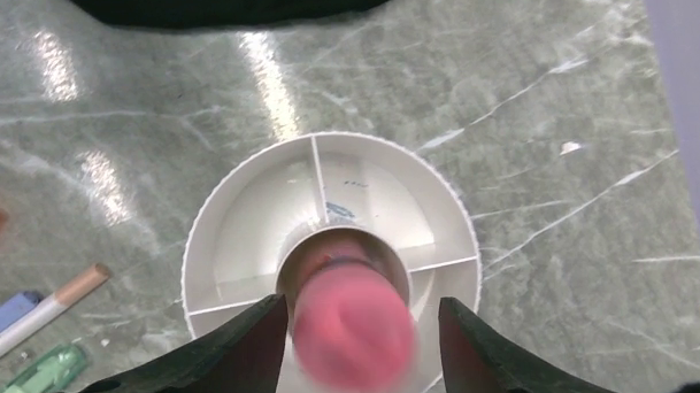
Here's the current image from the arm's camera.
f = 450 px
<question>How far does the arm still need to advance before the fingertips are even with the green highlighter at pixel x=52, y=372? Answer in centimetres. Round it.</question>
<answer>4 centimetres.</answer>
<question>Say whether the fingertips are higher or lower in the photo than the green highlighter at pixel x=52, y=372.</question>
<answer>The fingertips are higher in the photo.</answer>
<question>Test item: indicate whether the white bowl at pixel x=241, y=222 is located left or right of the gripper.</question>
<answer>That's left.</answer>
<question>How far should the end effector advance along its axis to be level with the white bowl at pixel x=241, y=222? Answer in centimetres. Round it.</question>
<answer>13 centimetres in the pointing direction.</answer>
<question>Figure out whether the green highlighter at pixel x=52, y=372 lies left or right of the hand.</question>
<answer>From what I can see, left.</answer>
